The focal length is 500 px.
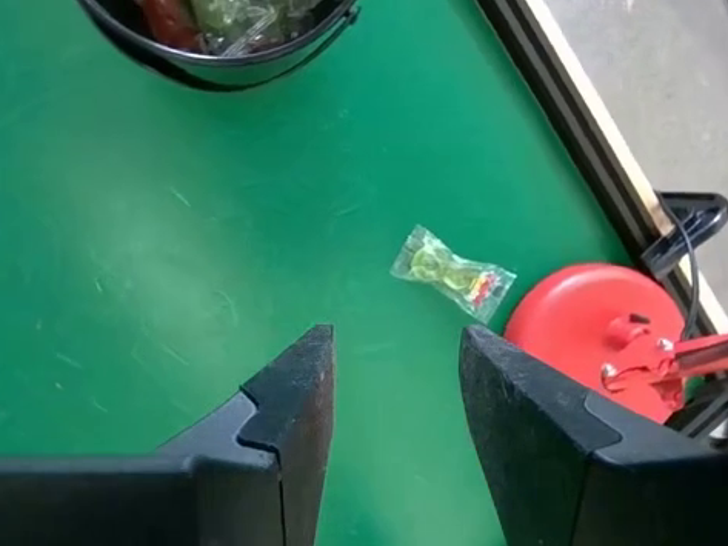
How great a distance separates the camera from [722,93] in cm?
131.5

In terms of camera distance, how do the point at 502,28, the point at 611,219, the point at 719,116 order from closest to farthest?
the point at 502,28, the point at 611,219, the point at 719,116

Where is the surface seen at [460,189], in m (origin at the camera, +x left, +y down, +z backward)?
(-0.069, -0.059, -0.357)

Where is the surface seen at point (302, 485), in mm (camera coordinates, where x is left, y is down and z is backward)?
(9, 31, -72)

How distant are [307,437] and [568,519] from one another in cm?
3.7

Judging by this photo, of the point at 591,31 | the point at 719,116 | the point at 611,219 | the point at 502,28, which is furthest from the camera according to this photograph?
the point at 719,116

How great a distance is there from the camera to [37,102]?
303mm

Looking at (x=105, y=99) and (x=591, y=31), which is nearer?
(x=105, y=99)

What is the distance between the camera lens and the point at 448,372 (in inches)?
14.65

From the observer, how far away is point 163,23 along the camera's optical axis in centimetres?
27.7

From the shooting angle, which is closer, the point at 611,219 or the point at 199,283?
the point at 199,283

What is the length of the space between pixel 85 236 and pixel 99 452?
0.477ft

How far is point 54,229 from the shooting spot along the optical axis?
1.028ft

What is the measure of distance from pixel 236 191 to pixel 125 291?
0.319ft

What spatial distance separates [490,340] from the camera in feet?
0.314

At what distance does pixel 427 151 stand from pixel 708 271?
1.353m

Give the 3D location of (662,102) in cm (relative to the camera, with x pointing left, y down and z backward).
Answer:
(-76.8, -44.0, -127.9)

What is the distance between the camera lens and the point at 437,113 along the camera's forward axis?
13.71 inches

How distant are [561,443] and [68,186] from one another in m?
0.334

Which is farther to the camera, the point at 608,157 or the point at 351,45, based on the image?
the point at 608,157

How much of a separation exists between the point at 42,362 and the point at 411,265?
252 millimetres

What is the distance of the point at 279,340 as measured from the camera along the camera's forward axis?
347 millimetres

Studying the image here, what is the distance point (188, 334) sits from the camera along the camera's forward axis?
1.101 feet
